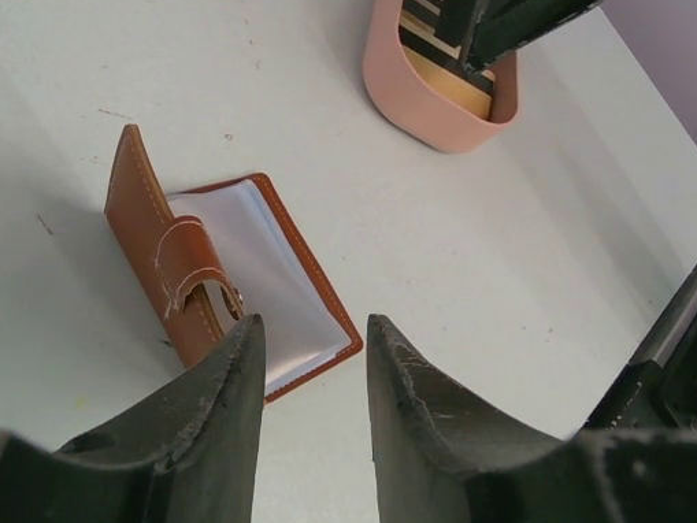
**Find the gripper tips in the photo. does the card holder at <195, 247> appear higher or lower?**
higher

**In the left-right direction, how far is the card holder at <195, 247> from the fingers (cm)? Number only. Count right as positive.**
-4.1

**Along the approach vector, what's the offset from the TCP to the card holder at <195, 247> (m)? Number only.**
0.049

